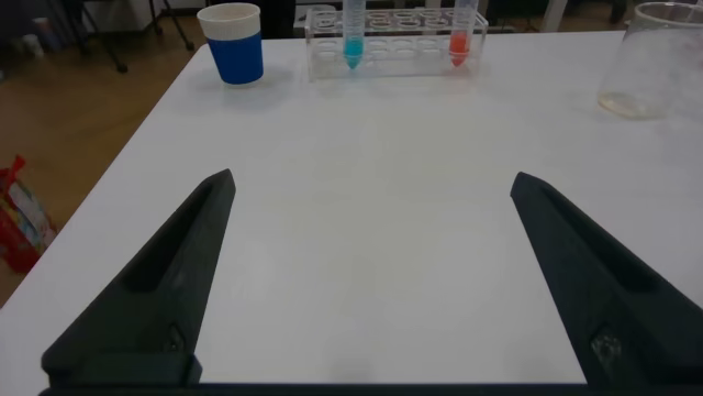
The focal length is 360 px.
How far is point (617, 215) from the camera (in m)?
0.31
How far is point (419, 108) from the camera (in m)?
0.44
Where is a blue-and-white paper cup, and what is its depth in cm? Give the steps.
Position in the image: (231, 23)
Edges: (208, 45), (260, 42)
Span in the image = √((260 − 208)² + (45 − 42)²) = 52 px
True span ≈ 6.4 cm
Depth = focal length × true span ÷ span in the image = 360 × 6.4 ÷ 52 = 44.3 cm
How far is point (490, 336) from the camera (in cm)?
23.2
